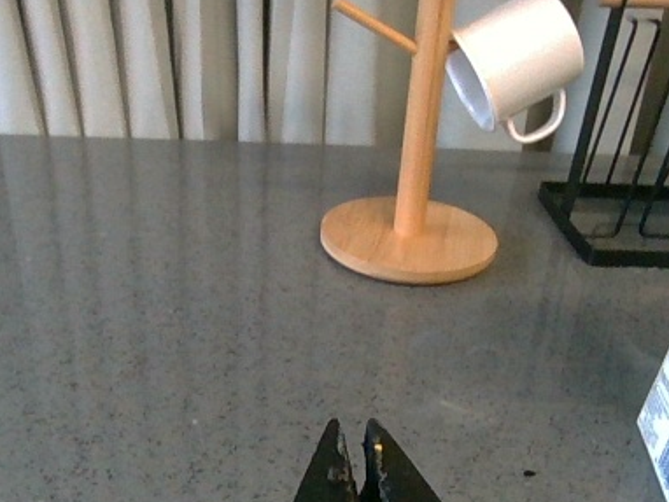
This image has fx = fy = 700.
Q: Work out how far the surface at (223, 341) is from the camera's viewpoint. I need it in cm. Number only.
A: 39.6
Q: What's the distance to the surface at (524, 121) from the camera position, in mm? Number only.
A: 494
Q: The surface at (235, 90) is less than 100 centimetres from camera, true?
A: yes
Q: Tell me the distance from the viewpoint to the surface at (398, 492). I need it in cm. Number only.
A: 8.1
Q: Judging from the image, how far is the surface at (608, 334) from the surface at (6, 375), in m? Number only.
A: 0.348
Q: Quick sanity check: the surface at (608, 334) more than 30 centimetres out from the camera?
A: yes
